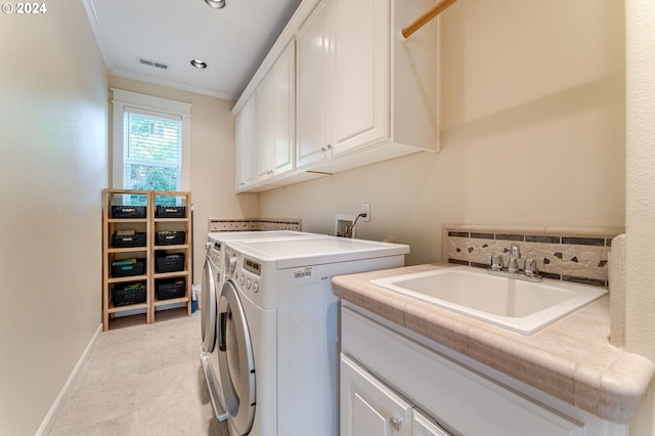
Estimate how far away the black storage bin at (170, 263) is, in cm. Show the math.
Opposite edges: (154, 262), (185, 262)
Real size ≈ 34.0 cm
Apparent size = 185 - 154 = 31 px
Focal length ≈ 270 px
Depth = focal length · real size / apparent size = 270 · 34.0 / 31 = 296.1 cm
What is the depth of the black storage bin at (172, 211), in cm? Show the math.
Opposite edges: (154, 211), (186, 211)
Real size ≈ 34.8 cm
Apparent size = 186 - 154 = 32 px
Depth = focal length · real size / apparent size = 270 · 34.8 / 32 = 293.6 cm
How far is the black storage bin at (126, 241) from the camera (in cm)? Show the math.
Opposite edges: (110, 240), (146, 240)
Real size ≈ 36.8 cm
Apparent size = 146 - 110 = 36 px
Depth = focal length · real size / apparent size = 270 · 36.8 / 36 = 276.0 cm
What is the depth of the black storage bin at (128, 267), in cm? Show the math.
Opposite edges: (110, 269), (146, 266)
Real size ≈ 37.0 cm
Apparent size = √((146 - 110)² + (269 - 266)²) = 36 px
Depth = focal length · real size / apparent size = 270 · 37.0 / 36 = 277.5 cm
